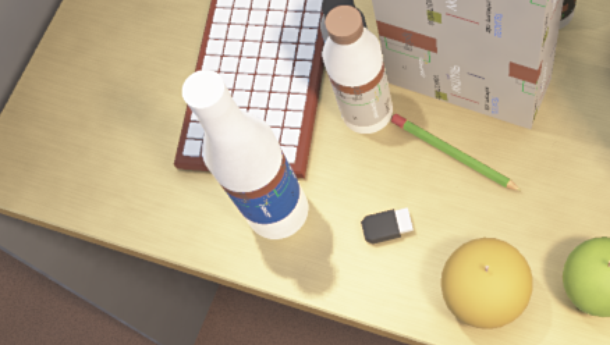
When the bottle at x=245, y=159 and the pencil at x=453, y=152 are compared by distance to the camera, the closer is the bottle.
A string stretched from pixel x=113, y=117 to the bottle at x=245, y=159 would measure 27.6 cm.
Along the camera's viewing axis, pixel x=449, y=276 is 68.9 cm out.
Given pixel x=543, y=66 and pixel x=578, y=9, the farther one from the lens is pixel x=578, y=9.
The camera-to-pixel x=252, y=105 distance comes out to 84.4 cm.
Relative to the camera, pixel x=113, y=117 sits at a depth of 88.9 cm.
